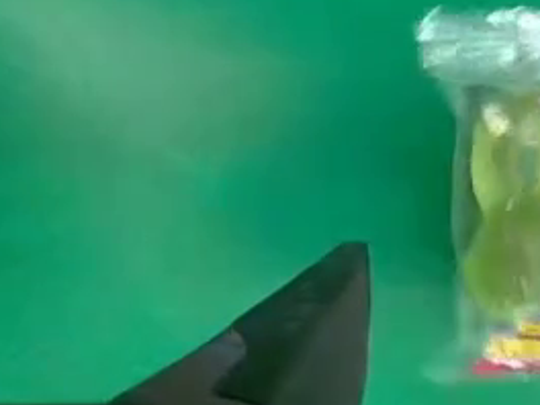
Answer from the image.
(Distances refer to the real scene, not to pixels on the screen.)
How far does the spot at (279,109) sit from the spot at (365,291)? about 5.3 cm
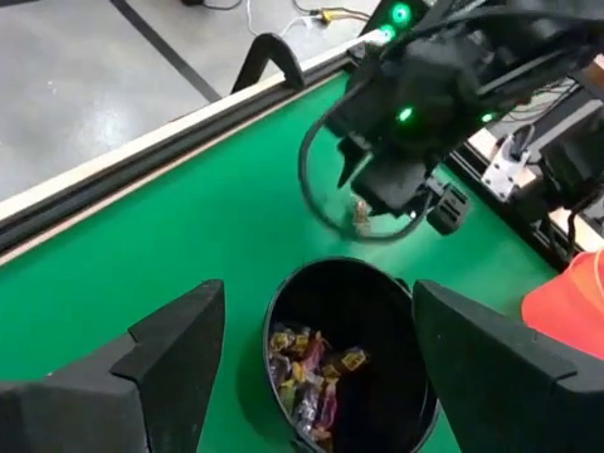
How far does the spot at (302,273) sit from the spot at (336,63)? about 45.1 cm
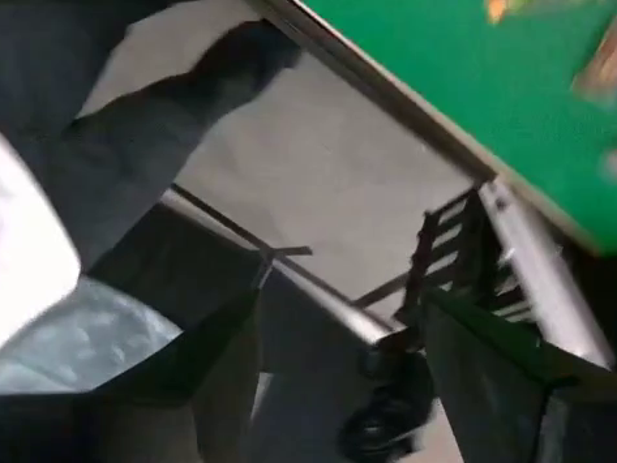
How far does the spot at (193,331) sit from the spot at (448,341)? about 5.2 cm
